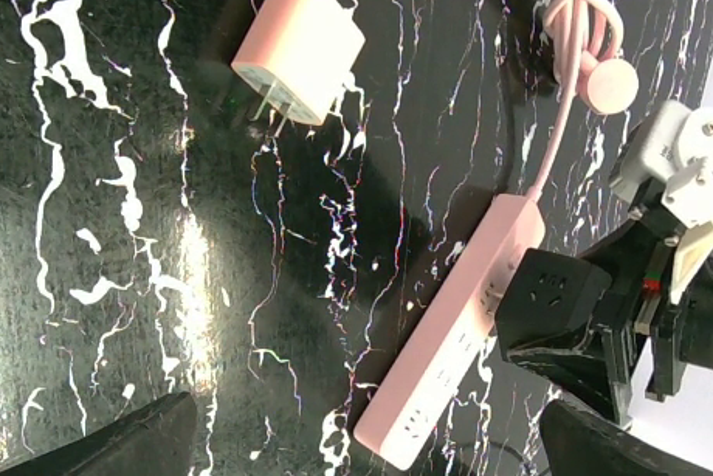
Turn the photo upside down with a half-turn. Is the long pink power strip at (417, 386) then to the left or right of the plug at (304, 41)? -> Left
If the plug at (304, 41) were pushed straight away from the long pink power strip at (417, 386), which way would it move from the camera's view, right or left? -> Left
